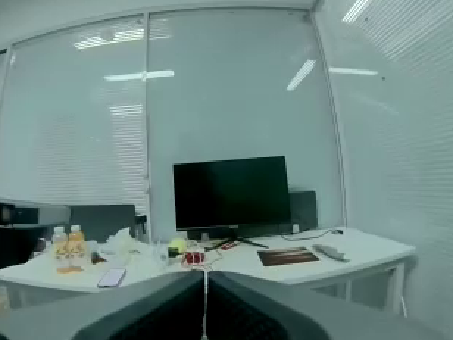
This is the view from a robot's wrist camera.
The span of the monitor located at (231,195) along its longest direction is 61.5 cm.
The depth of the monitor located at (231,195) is 117.3 cm.
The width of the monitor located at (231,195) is 35.7 cm.
